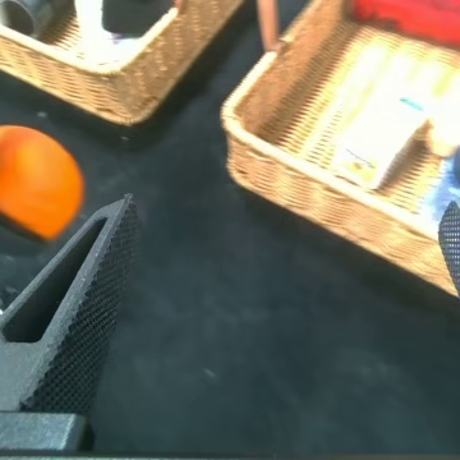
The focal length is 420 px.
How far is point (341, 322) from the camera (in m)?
0.309
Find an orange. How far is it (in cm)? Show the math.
Pixel: (12, 166)
Edge pixels: (0, 211), (45, 135)
Span in pixels = √((45 - 0)² + (211 - 135)²) = 88 px
Real span ≈ 5.2 cm
Depth = focal length · real span / span in pixels = 420 · 5.2 / 88 = 24.8 cm
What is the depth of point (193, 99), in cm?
40.4
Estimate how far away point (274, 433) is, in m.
0.278
